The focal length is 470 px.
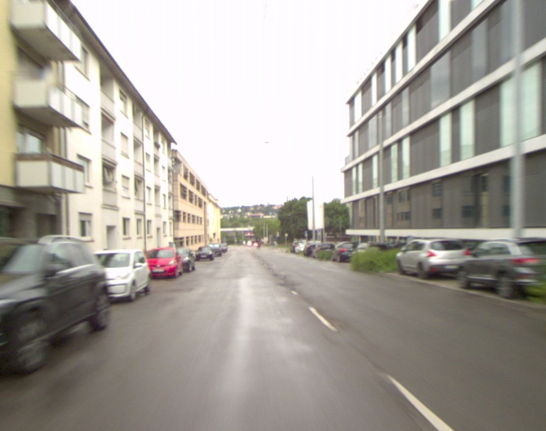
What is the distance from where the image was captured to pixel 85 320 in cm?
772

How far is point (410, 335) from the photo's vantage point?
8.24m

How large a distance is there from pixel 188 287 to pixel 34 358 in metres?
11.9

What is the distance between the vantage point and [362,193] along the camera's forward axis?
47.4 meters

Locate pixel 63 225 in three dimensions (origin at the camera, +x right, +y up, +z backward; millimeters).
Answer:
(-9014, -485, -19772)

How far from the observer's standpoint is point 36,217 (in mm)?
19510

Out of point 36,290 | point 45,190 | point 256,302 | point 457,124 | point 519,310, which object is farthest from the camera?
point 457,124

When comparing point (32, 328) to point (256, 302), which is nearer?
point (32, 328)

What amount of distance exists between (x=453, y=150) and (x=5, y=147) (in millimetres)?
22648

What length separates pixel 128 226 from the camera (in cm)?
3177

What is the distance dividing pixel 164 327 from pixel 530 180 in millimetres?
17108

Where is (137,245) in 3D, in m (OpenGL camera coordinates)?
(-9.86, -2.18, -33.51)

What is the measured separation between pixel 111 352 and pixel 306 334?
3.37 meters

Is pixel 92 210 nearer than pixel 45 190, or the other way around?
pixel 45 190

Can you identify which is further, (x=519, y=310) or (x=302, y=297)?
(x=302, y=297)

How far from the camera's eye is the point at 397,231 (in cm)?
3632

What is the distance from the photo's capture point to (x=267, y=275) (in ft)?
71.2

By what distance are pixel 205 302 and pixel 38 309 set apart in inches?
299

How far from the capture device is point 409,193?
3495 cm

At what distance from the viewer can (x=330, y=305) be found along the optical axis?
39.4 ft

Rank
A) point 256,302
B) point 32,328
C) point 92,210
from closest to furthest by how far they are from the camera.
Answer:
point 32,328 → point 256,302 → point 92,210

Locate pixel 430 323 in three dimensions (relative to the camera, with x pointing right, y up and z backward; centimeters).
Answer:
(307, -215, -942)

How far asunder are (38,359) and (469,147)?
80.2ft
